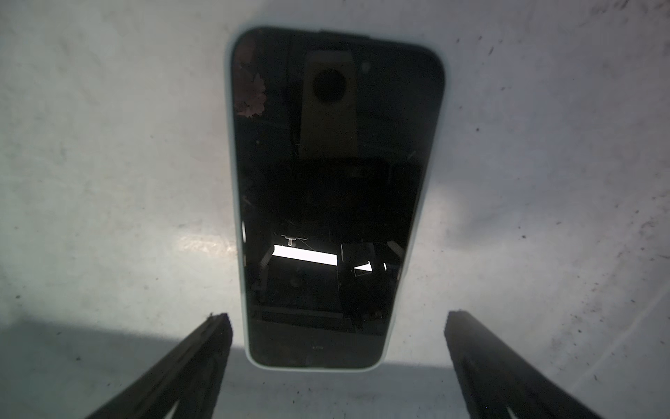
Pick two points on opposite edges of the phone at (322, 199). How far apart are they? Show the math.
Actual span ≈ 7.6 cm
Endpoints: (234, 196), (419, 203)
Span in pixels = √((419 - 234)² + (203 - 196)²) = 185 px
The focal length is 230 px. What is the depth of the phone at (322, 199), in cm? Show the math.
Distance = focal length · actual span / span in pixels = 230 · 7.6 / 185 = 9.4 cm
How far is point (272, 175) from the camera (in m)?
0.09
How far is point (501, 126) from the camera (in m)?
0.09
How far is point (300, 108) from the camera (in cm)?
8.4
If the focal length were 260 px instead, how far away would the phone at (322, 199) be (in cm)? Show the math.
Distance = focal length · actual span / span in pixels = 260 · 7.6 / 185 = 10.7 cm
